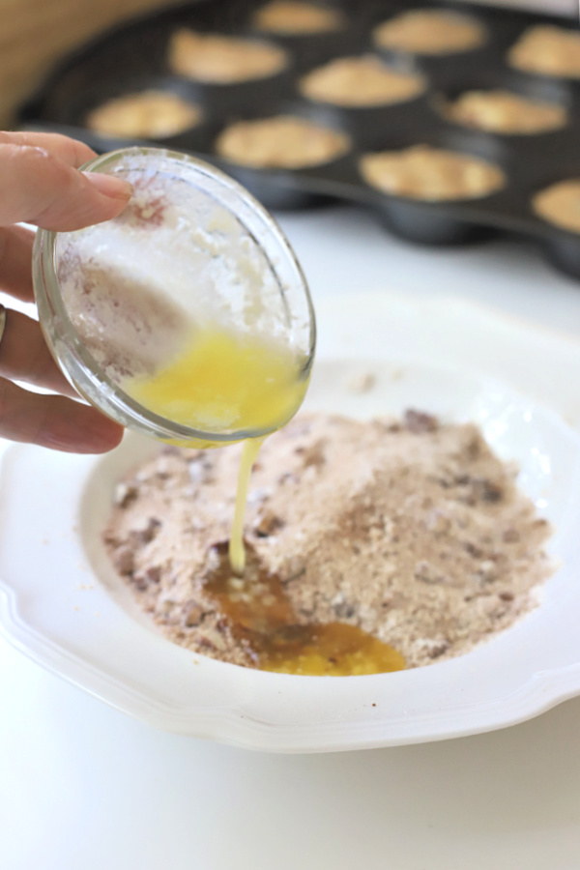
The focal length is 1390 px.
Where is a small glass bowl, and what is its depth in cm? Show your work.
Pixel: (166, 283)
Endpoints: (50, 344), (276, 225)
Size in pixels = sqrt((276 - 50)**2 + (344 - 225)**2) = 255 px
Actual size ~ 7.0 cm
Depth = focal length * actual size / size in pixels = 1390 * 7.0 / 255 = 38.2 cm
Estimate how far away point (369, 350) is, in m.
0.467
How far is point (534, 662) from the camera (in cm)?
34.0
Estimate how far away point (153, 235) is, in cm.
38.6
